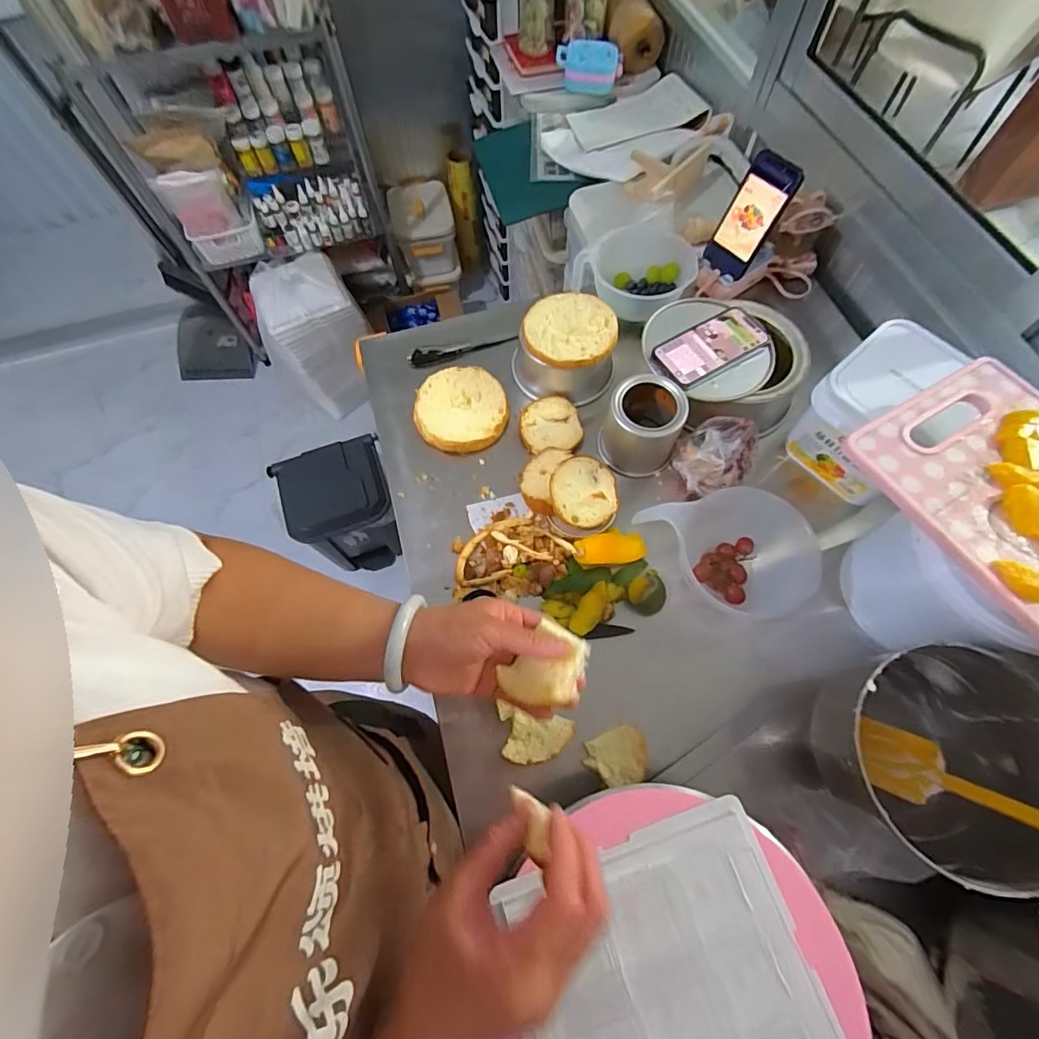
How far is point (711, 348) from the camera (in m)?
0.69
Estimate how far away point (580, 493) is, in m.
0.65
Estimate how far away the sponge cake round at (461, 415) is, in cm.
74.2
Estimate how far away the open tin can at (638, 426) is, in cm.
68.8
